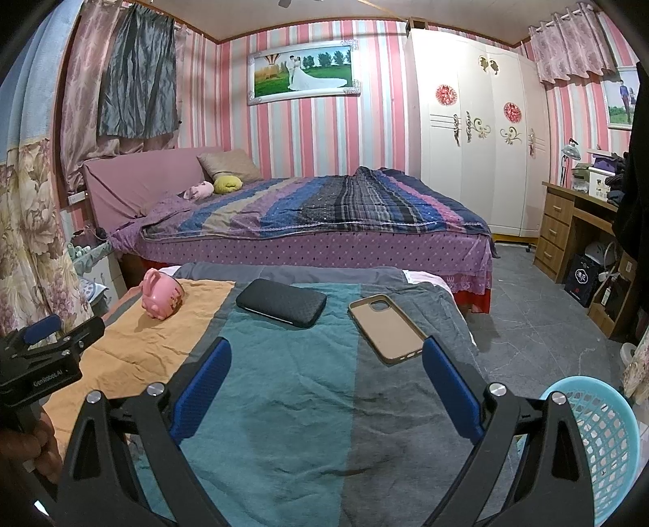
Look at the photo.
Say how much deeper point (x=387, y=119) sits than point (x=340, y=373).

Approximately 2.07 meters

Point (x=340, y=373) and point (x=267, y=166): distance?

Approximately 2.90 meters

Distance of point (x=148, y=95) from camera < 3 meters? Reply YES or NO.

YES

